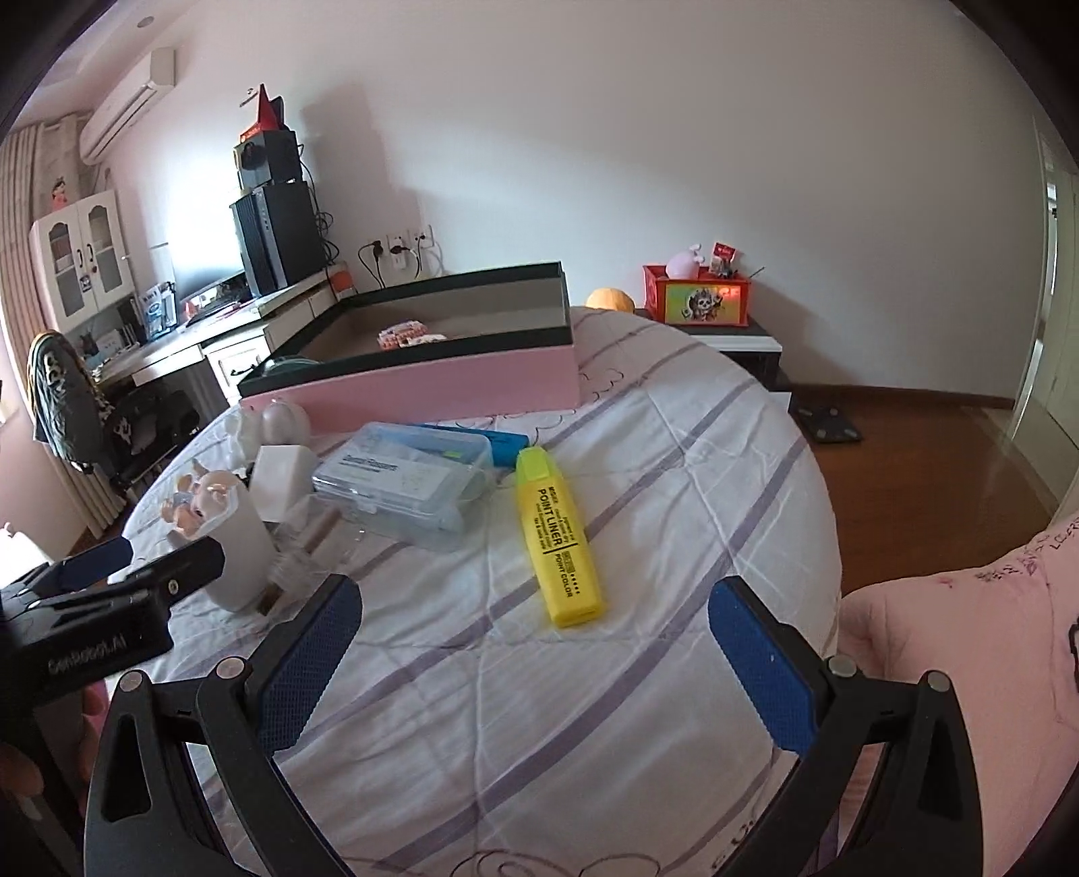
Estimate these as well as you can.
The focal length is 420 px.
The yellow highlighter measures 3 cm across.
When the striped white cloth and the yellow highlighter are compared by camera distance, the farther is the yellow highlighter.
